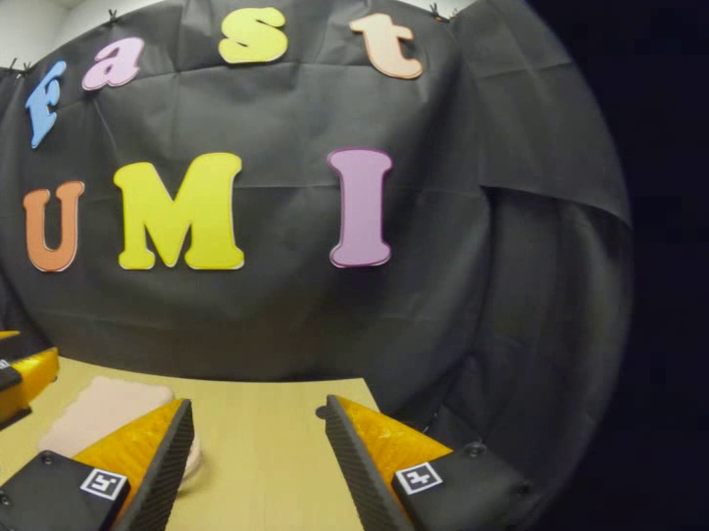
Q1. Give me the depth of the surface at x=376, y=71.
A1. around 72.8 centimeters

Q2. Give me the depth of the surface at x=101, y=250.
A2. around 66.0 centimeters

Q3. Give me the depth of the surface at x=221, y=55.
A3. around 62.6 centimeters

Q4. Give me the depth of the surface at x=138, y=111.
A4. around 61.1 centimeters

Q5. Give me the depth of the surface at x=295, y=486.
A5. around 48.3 centimeters

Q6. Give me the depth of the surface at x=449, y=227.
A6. around 88.1 centimeters

